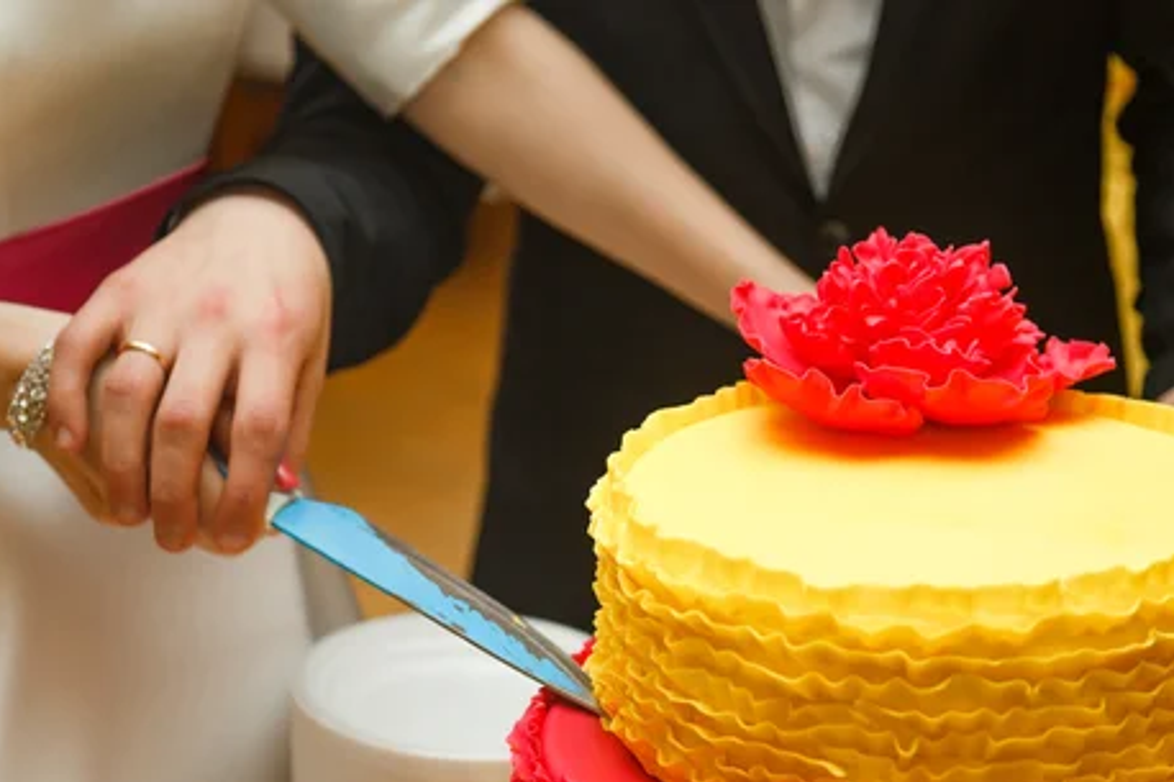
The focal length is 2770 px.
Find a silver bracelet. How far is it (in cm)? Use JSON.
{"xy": [32, 398], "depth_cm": 125.9}
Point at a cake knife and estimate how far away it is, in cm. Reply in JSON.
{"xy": [424, 585], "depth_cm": 119.7}
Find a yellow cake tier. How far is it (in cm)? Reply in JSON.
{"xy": [942, 621], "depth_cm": 99.4}
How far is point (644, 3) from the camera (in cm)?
177.3
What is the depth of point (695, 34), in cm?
175.8
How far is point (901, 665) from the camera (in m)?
0.99
